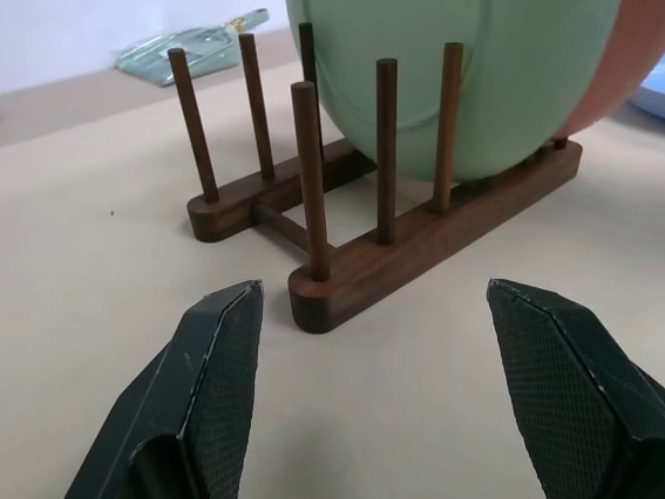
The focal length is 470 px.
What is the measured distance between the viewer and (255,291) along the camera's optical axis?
3.97 inches

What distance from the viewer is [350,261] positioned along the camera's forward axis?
19.4 cm

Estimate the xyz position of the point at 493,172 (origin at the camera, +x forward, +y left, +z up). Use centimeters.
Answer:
(22.2, -7.7, 3.7)

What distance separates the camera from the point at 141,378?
6.8cm

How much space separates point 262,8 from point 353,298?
0.635m

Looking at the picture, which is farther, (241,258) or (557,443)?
(241,258)

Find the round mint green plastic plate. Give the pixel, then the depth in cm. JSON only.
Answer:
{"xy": [521, 67], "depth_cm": 17.5}

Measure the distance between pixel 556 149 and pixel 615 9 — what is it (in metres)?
0.120

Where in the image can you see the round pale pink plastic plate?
[632,56]

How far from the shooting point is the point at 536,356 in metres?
0.081

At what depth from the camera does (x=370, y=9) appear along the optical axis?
8.43 inches

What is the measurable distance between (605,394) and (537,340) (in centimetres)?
1.8

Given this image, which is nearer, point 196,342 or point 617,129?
point 196,342

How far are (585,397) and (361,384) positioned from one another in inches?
4.08

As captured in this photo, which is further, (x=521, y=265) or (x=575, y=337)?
(x=521, y=265)

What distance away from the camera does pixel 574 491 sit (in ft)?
0.226

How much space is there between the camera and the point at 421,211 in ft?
0.734

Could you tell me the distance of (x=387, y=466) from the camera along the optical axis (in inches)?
5.26

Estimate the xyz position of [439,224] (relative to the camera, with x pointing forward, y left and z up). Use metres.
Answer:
(0.215, -0.049, 0.011)
